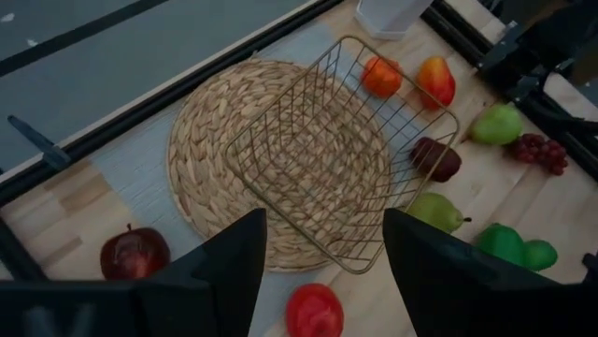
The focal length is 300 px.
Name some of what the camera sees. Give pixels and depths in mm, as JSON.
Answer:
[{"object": "round woven mat", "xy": [202, 140], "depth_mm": 483}, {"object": "basket", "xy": [346, 160], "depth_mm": 525}]

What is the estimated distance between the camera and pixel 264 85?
0.537 metres

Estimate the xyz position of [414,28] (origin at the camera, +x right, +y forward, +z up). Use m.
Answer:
(0.259, 0.687, 0.326)

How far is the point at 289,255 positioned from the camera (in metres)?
0.454

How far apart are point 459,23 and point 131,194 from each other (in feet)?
2.546

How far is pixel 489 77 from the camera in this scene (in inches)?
26.32

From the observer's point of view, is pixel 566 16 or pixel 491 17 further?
pixel 491 17

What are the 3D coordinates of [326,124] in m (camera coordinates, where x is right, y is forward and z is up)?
(0.045, 0.539, 0.082)

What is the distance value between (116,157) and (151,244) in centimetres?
16.6

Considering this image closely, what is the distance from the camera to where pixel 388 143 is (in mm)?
565

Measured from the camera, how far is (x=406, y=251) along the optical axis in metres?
0.087

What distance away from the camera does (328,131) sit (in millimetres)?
537

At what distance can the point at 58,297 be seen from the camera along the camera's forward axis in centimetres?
3.4

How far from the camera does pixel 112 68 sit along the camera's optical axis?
1.354 m

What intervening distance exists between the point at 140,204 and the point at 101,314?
0.460 m

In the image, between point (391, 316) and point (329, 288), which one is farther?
point (391, 316)

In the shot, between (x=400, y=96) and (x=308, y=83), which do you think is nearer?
(x=308, y=83)

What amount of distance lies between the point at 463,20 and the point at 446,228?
0.540 m
